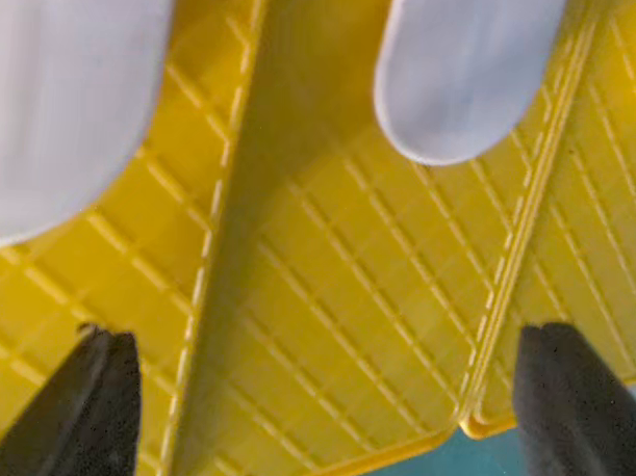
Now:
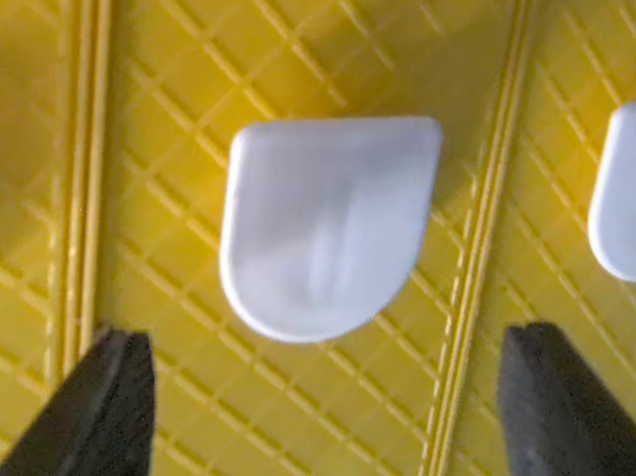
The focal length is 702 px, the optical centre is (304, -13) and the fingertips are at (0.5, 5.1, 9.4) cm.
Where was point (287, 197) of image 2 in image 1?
[443, 12]
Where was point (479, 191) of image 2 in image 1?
[571, 49]
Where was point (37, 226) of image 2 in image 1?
[234, 44]
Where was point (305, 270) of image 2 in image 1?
[446, 88]
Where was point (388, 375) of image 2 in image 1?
[473, 221]
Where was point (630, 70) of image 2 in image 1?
out of view
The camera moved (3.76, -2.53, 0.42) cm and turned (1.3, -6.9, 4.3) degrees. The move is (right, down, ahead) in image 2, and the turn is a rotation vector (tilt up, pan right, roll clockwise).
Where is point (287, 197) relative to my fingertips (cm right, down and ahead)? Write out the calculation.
Same point in image 1: (443, 12)
Lens distortion: small
With the camera's turn undone = (443, 12) rotated by (-1.3, 6.9, -4.3) degrees = (536, 15)
Parallax in x = 536 - 287 = 249 px
Pixels from centre = 536 - 304 = 232 px
Depth = (focal length * move right - pixels from centre * move ahead) / parallax = (702 * 3.76 - 232 * 0.42) / 249 = (2639.52 - 97.44) / 249 = 2542.08 / 249 = 10.2 cm
Right of the camera ~ -0.3 cm
Down from the camera ~ 2.8 cm
Offset = (right, down, depth) - fingertips = (-0.3, 2.8, 10.2) - (0.5, 5.1, 9.4) = (-0.8, -2.3, 0.8) cm
Between the fingers? no
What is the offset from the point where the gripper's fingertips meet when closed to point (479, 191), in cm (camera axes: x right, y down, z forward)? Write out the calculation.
Same point in image 1: (571, 49)
Lens distortion: small
With the camera's turn undone = (571, 49) rotated by (-1.3, 6.9, -4.3) degrees = (678, 44)
Parallax in x = 678 - 479 = 199 px
Pixels from centre = 678 - 304 = 374 px
Depth = (focal length * move right - pixels from centre * move ahead) / parallax = (702 * 3.76 - 374 * 0.42) / 199 = (2639.52 - 157.08) / 199 = 2482.44 / 199 = 12.5 cm
Right of the camera ~ 3.1 cm
Down from the camera ~ 3.4 cm
Offset = (right, down, depth) - fingertips = (3.1, 3.4, 12.5) - (0.5, 5.1, 9.4) = (2.6, -1.7, 3.1) cm
Between the fingers? no
